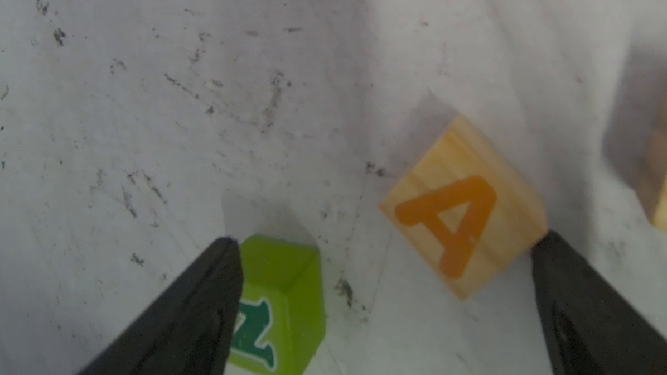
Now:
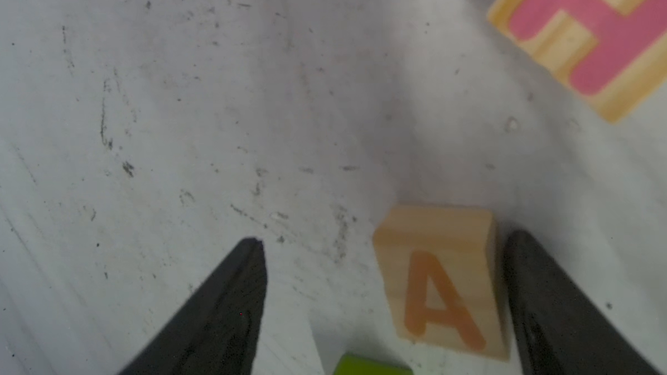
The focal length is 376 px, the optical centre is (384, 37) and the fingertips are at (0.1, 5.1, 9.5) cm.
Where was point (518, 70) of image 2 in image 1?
out of view
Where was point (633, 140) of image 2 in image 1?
out of view
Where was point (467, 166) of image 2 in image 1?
[404, 24]
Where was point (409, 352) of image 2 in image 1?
[318, 227]
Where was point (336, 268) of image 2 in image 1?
[261, 138]
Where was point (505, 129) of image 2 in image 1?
out of view
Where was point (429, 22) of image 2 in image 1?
out of view
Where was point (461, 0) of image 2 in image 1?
out of view
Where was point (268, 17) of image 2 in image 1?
out of view
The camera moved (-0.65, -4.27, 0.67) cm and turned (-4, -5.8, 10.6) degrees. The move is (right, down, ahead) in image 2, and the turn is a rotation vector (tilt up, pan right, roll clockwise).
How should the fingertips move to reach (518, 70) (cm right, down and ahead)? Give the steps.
Same point in image 1: out of view, so can't triangulate
Depth by eye ≈ 8.4 cm
Right of the camera = (x - centre x) * depth / focal length = (518 - 384) * 8.4 / 376 = 3.0 cm
Down from the camera = (y - centre y) * depth / focal length = (70 - 37) * 8.4 / 376 = 0.7 cm
From the fingertips = (right, down, depth) - fingertips = (3.0, 0.7, 8.4) - (0.1, 5.1, 9.5) = (2.9, -4.4, -1.1) cm
Between the fingers? no
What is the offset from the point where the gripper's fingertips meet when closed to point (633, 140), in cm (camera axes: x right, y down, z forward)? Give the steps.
Same point in image 1: out of view, so can't triangulate
Depth by eye ≈ 7.7 cm
Right of the camera = (x - centre x) * depth / focal length = (633 - 384) * 7.7 / 376 = 5.1 cm
Down from the camera = (y - centre y) * depth / focal length = (140 - 37) * 7.7 / 376 = 2.1 cm
From the fingertips = (right, down, depth) - fingertips = (5.1, 2.1, 7.7) - (0.1, 5.1, 9.5) = (5.0, -3.0, -1.8) cm
Between the fingers? no
